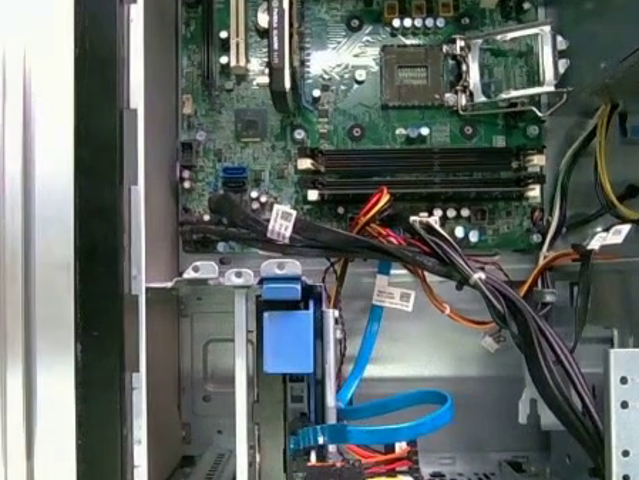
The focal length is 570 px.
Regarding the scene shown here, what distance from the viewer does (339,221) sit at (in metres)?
0.38

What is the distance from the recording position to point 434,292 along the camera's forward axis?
1.283ft

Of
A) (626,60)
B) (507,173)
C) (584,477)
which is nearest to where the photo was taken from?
(626,60)

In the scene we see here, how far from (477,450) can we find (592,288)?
14.6 centimetres

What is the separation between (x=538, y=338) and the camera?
0.952 feet

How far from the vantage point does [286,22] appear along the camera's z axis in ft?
1.05

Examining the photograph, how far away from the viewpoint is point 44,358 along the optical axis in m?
0.39

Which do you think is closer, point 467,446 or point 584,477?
point 584,477

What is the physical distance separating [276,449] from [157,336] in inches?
4.85

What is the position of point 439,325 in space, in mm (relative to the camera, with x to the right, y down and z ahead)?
(83, 60, 393)

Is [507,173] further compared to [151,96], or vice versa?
[507,173]

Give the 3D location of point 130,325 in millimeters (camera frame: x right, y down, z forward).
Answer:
(-76, 34, 224)

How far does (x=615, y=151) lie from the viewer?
39.6cm

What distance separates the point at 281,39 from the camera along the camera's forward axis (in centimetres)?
31.8

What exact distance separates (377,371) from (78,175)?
24.5 cm

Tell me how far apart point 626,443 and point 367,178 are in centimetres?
21.4

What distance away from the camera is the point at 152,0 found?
1.101 ft

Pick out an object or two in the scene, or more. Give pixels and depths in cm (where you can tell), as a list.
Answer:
- disk (288,349): 23.6 cm
- blue flat cable (383,412)
